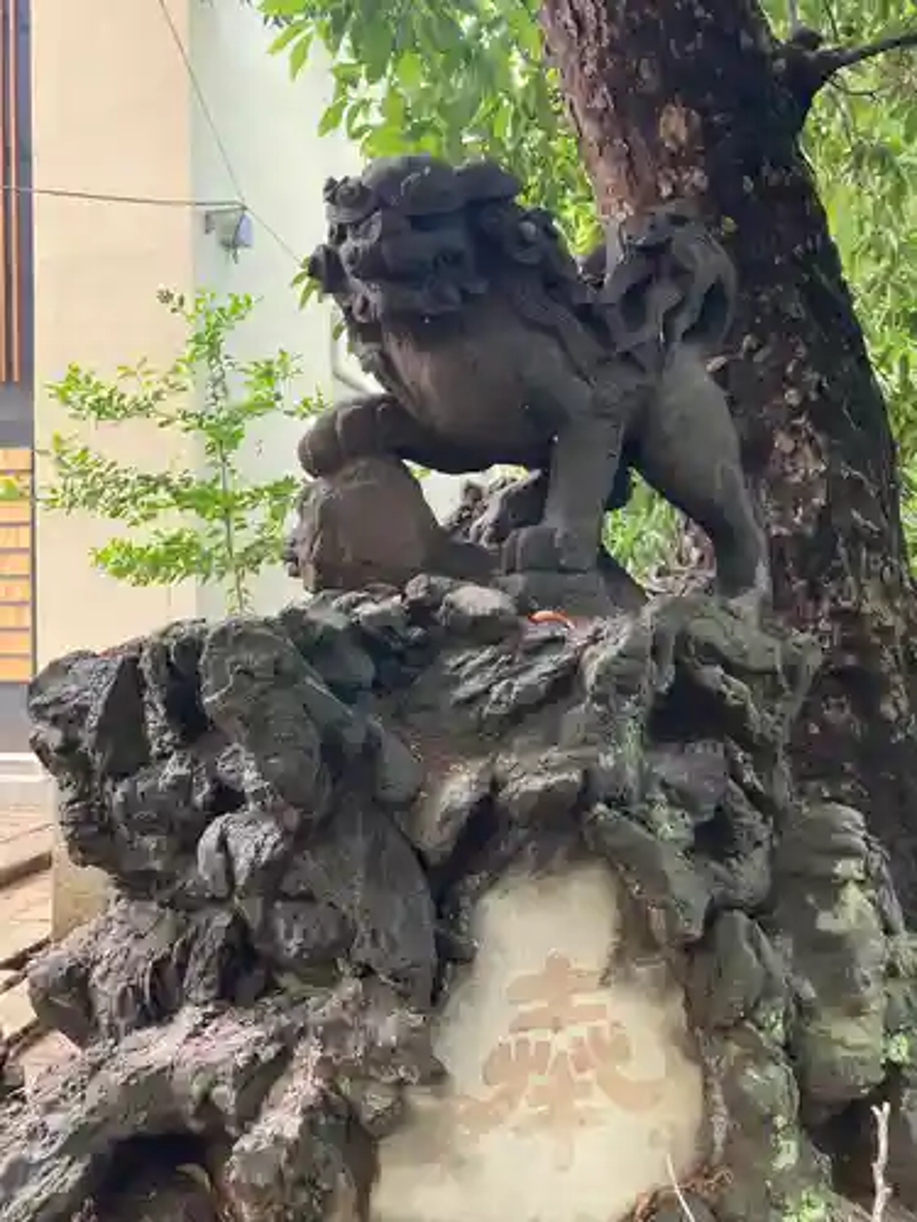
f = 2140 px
(1) Find the distance between the komainu statue seen at (534, 358) and the camera.
Solution: 3.25m
(2) What distance is the spot at pixel (710, 167) from the camera at?
Solution: 4.17m
(3) If I'm looking through this camera, how far away is the spot at pixel (693, 399)?
Solution: 3.39m
(4) Estimate the distance from the camera to the spot at pixel (837, 929).
Solution: 2.96m
(5) The spot at pixel (355, 653) is how far from the camera?
Solution: 2.97m
(6) Measure how far the spot at pixel (355, 653) and the komainu statue seen at (534, 358) are from each other.
Solution: 0.59m
